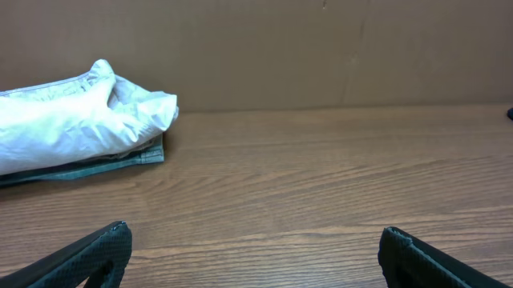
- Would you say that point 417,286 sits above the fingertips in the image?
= no
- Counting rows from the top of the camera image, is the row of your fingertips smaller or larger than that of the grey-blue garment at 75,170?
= larger
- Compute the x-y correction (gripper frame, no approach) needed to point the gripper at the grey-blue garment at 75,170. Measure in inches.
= 10.5 left, 5.0 down
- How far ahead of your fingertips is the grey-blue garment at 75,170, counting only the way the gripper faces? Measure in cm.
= 25.0
